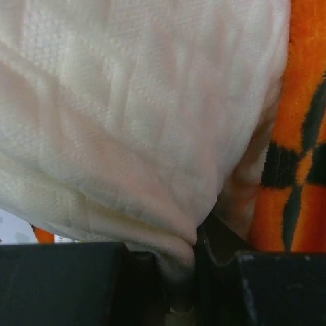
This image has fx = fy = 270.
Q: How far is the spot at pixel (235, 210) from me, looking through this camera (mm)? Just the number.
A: 116
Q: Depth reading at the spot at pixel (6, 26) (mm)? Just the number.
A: 66
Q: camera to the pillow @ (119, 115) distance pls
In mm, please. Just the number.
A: 76
